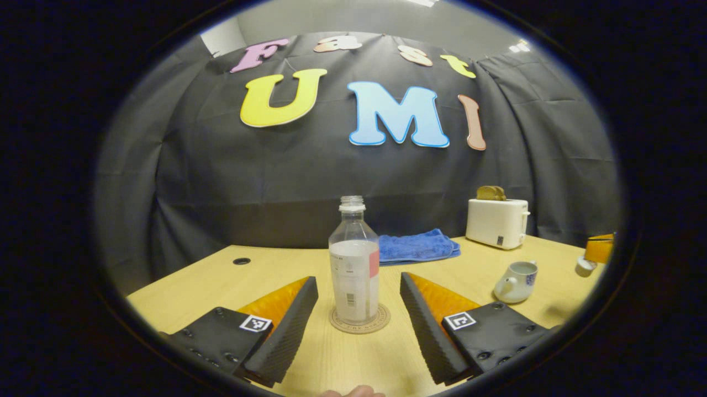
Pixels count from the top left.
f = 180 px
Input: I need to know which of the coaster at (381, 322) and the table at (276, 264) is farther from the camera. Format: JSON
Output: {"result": "table"}
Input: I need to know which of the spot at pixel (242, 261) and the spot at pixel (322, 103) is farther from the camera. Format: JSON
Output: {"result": "spot at pixel (322, 103)"}
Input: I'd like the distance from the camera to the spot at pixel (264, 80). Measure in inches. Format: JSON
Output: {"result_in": 18.1}
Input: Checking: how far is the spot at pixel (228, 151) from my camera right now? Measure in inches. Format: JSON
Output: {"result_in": 18.2}
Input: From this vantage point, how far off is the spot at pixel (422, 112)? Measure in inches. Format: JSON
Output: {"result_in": 20.3}
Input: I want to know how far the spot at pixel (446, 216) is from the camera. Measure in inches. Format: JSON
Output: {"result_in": 21.6}
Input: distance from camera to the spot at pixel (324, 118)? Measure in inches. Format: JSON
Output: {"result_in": 19.4}
